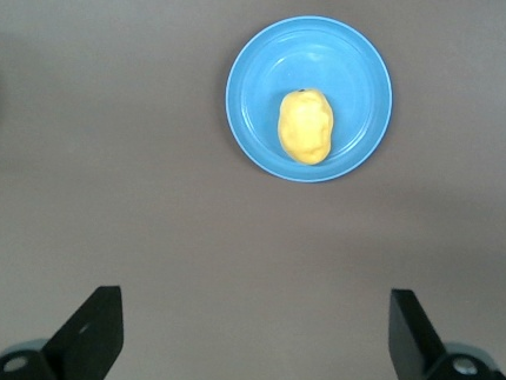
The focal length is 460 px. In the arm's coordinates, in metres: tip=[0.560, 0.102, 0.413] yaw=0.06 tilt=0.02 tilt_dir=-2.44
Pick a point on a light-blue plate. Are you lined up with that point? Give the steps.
Light-blue plate: at (304, 52)
Where the gripper would land: (283, 143)
Offset right in the picture ≈ 0.026 m
Offset up in the picture ≈ 0.107 m
Picture right, in the arm's axes = (cos(yaw), sin(yaw)) = (cos(0.06), sin(0.06)) = (0.998, 0.060)
Picture up, in the arm's axes = (-sin(yaw), cos(yaw)) = (-0.060, 0.998)
Move = offset right * picture right + offset up * picture up = 0.026 * (0.998, 0.060) + 0.107 * (-0.060, 0.998) = (0.020, 0.108) m
Target = tip + move = (0.560, 0.102) + (0.020, 0.108) = (0.580, 0.210) m
Length of the move = sqrt(0.020^2 + 0.108^2) = 0.110 m
Lined up (within 0.02 m)? 0.110 >= 0.02, so no
